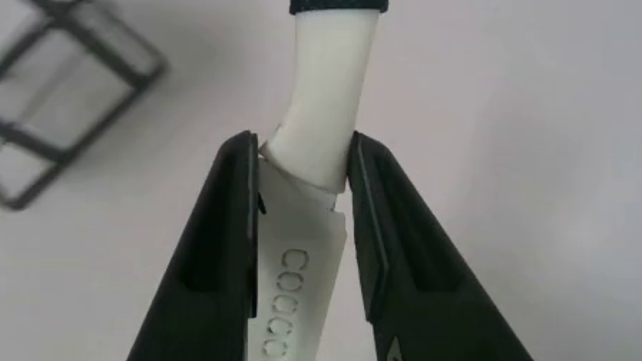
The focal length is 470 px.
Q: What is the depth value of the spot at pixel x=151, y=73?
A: 35.9 cm
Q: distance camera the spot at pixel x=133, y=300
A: 28.7 cm
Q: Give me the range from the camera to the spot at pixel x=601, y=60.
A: 33.2 cm
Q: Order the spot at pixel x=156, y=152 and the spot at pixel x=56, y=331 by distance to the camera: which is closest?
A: the spot at pixel x=56, y=331
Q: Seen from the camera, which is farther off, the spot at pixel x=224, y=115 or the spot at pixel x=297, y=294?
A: the spot at pixel x=224, y=115
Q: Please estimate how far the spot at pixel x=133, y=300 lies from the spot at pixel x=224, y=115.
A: 14.2 cm
